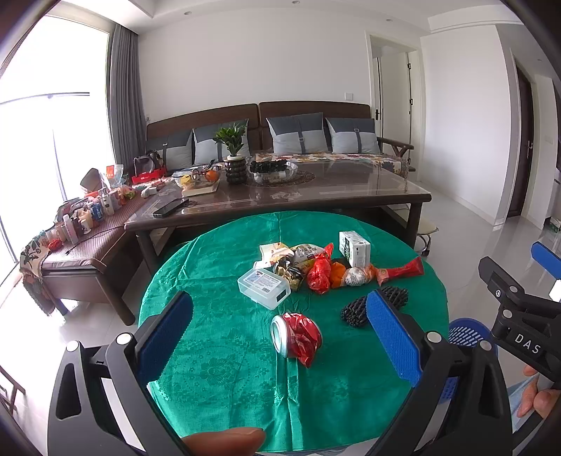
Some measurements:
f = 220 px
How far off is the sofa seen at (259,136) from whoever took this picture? 2.089 metres
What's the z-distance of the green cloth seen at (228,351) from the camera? 0.300 metres
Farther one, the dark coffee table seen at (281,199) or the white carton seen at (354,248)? The dark coffee table
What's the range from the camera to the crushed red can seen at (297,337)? 0.277 metres
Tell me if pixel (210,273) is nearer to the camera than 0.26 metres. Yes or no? No
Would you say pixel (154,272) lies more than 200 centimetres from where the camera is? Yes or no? No
